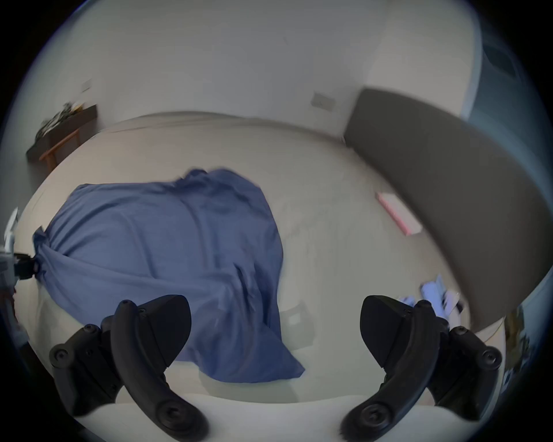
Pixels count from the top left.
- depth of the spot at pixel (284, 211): 38.3cm
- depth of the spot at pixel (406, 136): 56.7cm
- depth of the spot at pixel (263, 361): 16.2cm
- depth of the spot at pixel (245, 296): 22.9cm
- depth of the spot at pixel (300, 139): 81.5cm
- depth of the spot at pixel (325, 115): 105.8cm
